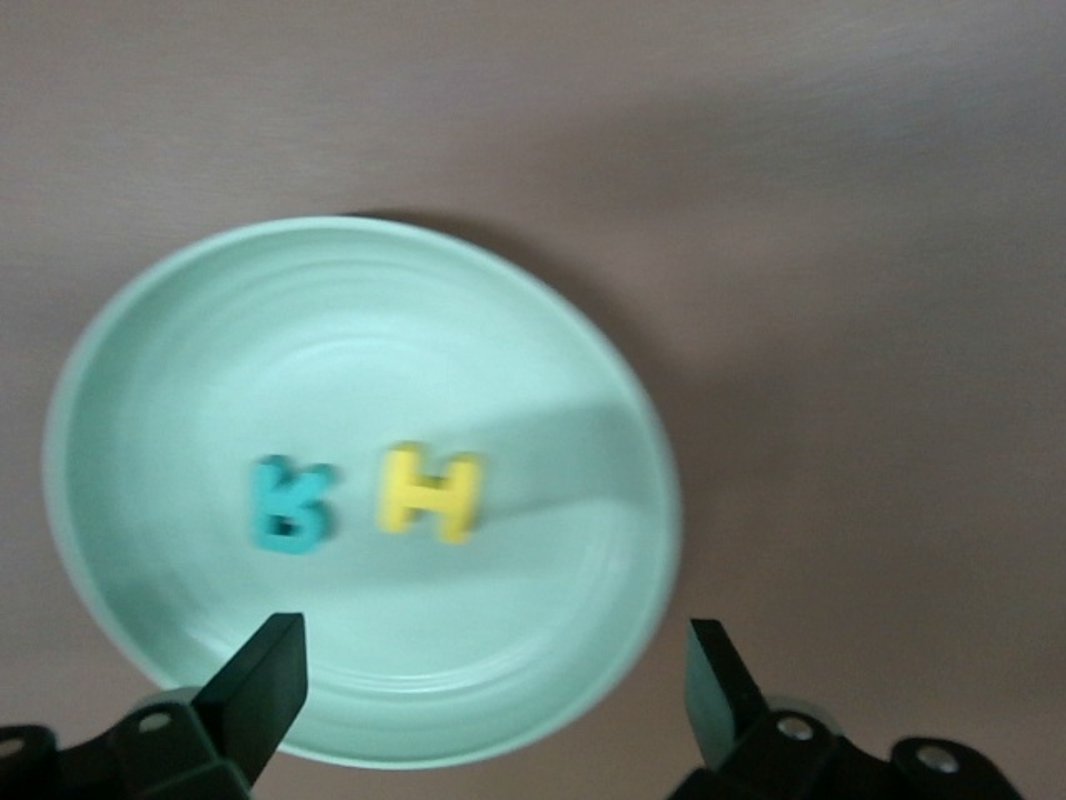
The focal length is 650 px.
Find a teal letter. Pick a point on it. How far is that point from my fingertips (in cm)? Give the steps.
Where the fingertips would meet: at (497, 651), depth ~ 16.4 cm
Teal letter: at (292, 504), depth ~ 22.2 cm
Ahead = object depth - fingertip depth = 22.2 - 16.4 = 5.8 cm
Right of the fingertips ~ -7.5 cm
Down from the fingertips ~ -2.9 cm
Distance = sqrt(ahead**2 + right**2 + down**2) = sqrt(5.8**2 + (-7.5)**2 + (-2.9)**2) = 9.9 cm
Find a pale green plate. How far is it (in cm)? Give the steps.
Position in the image: (149, 350)
Opposite edges: (81, 339), (647, 641)
Span in the image = sqrt((647 - 81)**2 + (641 - 339)**2) = 642 px
Physical span ~ 19.9 cm
Depth = focal length * physical span / span in the image = 650 * 19.9 / 642 = 20.1 cm
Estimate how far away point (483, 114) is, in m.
0.189
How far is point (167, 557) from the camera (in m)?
0.232
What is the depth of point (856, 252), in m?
0.201
